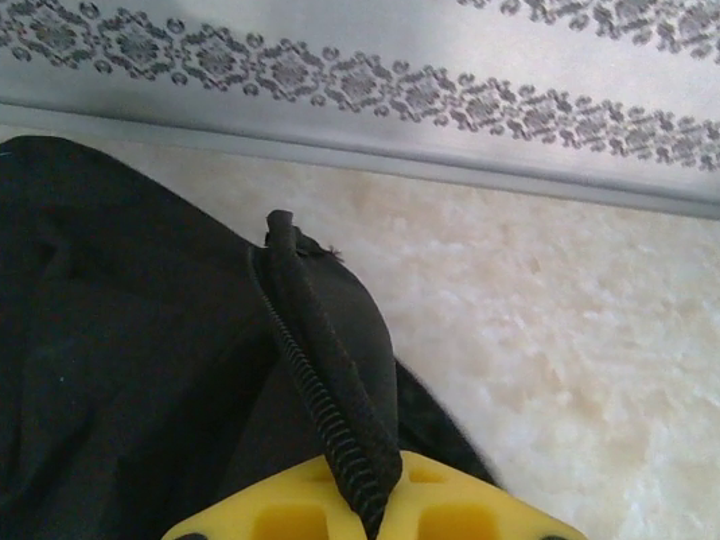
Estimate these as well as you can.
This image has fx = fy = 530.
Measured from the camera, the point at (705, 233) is 606 millimeters away.
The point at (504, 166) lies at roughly 565 millimeters from the camera.
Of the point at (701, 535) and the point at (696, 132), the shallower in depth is the point at (701, 535).
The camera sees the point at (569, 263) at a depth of 539 millimeters.
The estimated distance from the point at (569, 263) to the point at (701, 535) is 274 millimeters.
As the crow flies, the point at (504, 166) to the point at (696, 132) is 194 millimeters.
